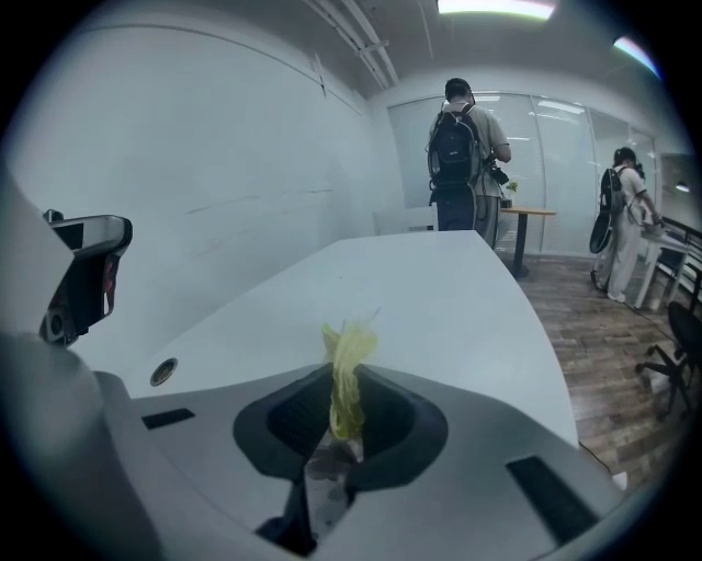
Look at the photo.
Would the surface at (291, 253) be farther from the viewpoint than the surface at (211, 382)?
Yes
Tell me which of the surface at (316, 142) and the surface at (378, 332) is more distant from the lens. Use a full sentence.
Of the surface at (316, 142) and the surface at (378, 332), the one farther from the camera is the surface at (316, 142).
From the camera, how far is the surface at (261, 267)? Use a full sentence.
The distance between the camera and the surface at (261, 267) comes out to 0.710 m.
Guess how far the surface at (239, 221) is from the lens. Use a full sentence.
From where the picture was taken, the surface at (239, 221) is about 0.604 m away.
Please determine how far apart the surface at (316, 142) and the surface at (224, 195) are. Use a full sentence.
As the crow flies, the surface at (316, 142) to the surface at (224, 195) is 0.805 m.
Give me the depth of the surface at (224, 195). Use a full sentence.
The z-distance from the camera to the surface at (224, 195) is 0.531 m.
